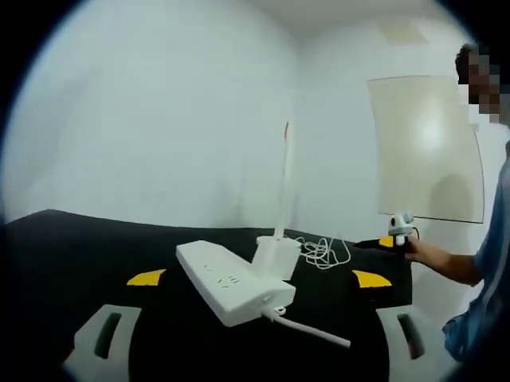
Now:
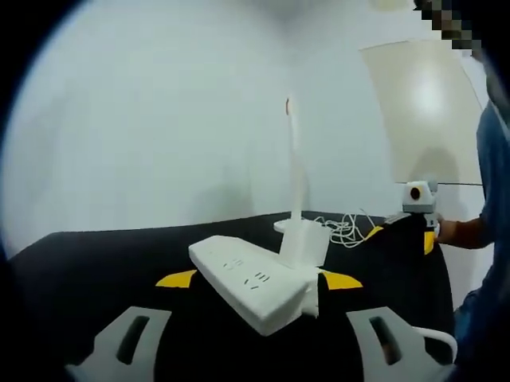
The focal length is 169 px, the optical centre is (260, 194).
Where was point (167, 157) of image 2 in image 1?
[168, 160]
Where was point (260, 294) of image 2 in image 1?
[228, 292]
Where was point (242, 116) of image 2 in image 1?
[244, 131]
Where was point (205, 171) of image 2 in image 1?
[200, 178]
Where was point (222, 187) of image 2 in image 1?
[215, 196]
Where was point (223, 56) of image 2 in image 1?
[236, 69]
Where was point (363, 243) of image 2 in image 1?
[335, 267]
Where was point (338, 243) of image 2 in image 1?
[312, 263]
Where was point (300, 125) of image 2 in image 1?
[298, 147]
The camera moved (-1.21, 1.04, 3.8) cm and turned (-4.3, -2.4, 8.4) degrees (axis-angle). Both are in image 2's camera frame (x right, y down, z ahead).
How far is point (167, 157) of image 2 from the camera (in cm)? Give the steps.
Match in image 1: (168, 160)
Lens distortion: too large to triangulate
Estimated depth ≈ 51.9 cm
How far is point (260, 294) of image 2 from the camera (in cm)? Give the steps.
Match in image 1: (228, 292)
Lens distortion: too large to triangulate
Estimated depth ≈ 12.9 cm
